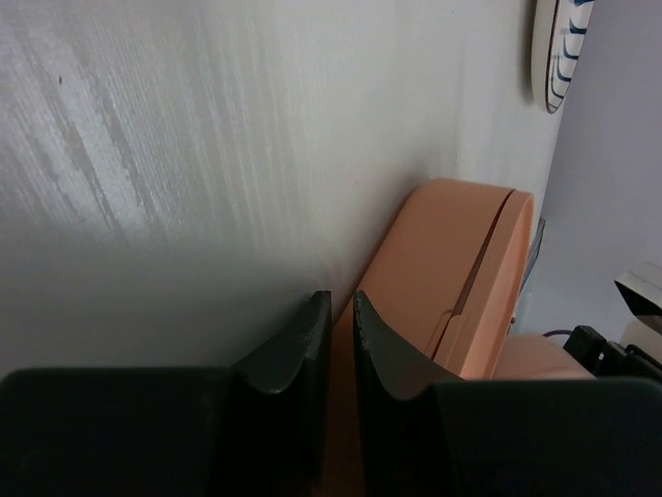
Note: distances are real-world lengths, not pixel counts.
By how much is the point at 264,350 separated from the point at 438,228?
97mm

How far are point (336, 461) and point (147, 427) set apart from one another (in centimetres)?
11.1

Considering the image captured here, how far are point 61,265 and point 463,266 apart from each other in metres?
0.123

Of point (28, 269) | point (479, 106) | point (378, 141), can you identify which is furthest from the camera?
point (479, 106)

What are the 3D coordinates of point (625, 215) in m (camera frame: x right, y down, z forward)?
(0.452, -0.052, 0.624)

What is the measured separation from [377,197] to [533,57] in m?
0.217

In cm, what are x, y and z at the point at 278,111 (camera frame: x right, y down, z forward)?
(-1.5, -3.6, 10.7)

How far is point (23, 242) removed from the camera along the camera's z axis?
0.066m

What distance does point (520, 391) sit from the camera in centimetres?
3.2

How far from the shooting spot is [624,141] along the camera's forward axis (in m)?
0.572

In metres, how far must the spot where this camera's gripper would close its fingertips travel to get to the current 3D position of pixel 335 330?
0.012

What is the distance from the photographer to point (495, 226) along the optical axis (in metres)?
0.155

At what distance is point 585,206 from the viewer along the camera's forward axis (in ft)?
2.129

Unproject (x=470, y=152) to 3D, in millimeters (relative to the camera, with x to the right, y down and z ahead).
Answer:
(85, -61, 255)

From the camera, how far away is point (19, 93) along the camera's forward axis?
60 mm

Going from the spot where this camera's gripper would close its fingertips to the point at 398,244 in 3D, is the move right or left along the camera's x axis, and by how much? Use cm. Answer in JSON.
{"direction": "right", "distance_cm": 2.5}

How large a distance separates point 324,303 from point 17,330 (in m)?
0.081

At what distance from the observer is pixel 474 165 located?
0.269 m

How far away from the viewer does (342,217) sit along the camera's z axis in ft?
0.487

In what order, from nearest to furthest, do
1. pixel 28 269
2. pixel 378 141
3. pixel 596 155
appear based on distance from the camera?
pixel 28 269 < pixel 378 141 < pixel 596 155

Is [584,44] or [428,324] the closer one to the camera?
[428,324]

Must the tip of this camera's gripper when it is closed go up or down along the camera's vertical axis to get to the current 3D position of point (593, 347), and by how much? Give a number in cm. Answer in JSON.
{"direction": "down", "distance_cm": 5.4}

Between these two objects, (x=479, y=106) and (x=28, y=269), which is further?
(x=479, y=106)

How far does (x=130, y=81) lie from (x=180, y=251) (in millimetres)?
37

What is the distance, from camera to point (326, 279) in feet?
0.493

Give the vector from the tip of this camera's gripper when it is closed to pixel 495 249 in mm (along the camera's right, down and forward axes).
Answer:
(58, -19, 1)
